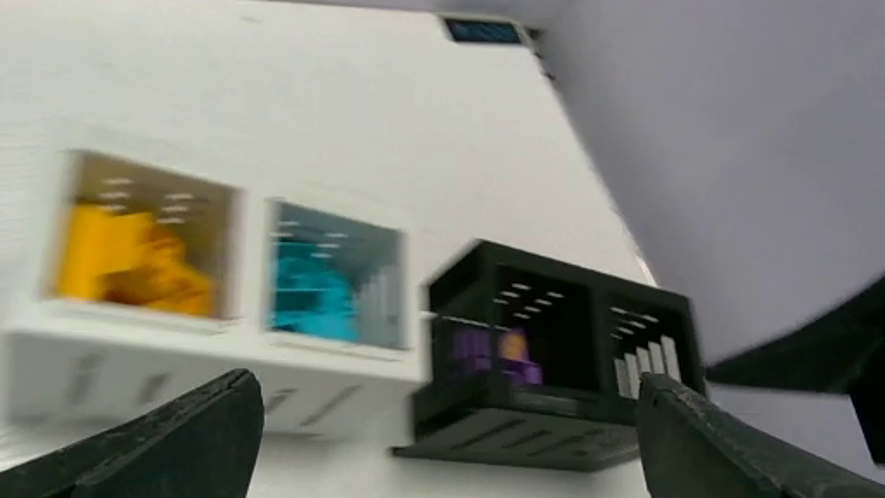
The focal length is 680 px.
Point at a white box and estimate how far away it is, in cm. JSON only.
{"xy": [87, 360], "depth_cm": 29.6}
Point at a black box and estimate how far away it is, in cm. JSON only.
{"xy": [543, 343], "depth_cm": 48.9}
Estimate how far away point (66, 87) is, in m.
0.45
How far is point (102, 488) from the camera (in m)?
0.09
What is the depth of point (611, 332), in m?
0.45
